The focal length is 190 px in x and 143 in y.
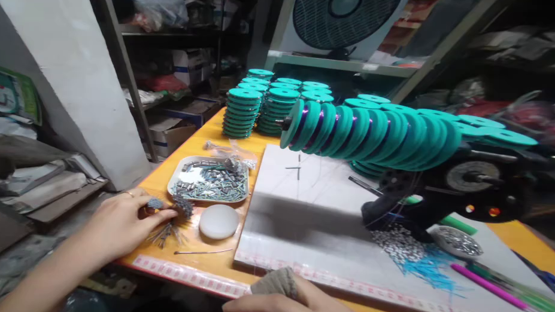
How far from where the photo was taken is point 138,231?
175 mm

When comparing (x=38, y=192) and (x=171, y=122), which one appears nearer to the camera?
(x=38, y=192)

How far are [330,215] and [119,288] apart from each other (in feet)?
1.929

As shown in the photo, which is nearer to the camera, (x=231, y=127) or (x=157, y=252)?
(x=157, y=252)

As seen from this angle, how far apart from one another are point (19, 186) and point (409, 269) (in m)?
1.077

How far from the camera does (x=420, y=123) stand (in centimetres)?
22.7

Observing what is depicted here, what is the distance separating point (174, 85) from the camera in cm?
100.7

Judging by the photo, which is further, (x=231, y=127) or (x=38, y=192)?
(x=38, y=192)

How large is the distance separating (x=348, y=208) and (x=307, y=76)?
2.963 ft

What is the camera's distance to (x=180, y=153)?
15.05 inches

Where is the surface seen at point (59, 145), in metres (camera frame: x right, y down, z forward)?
(-0.906, -0.062, 0.598)

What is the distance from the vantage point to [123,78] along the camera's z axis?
67.8 cm

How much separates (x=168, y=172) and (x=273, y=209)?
208 mm

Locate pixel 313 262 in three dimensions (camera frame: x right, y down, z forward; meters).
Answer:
(0.041, 0.173, 0.249)

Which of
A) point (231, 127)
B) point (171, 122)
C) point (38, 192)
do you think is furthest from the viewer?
point (171, 122)

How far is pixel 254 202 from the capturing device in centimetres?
30.7

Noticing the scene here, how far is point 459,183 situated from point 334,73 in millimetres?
923

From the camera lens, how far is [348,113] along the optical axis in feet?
0.974

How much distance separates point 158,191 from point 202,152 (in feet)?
0.504

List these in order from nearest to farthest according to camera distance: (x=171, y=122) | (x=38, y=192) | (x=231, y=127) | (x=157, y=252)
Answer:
(x=157, y=252) → (x=231, y=127) → (x=38, y=192) → (x=171, y=122)

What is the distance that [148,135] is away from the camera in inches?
36.71

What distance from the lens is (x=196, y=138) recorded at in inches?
17.62

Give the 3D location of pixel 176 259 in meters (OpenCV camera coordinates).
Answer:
(-0.122, 0.171, 0.208)
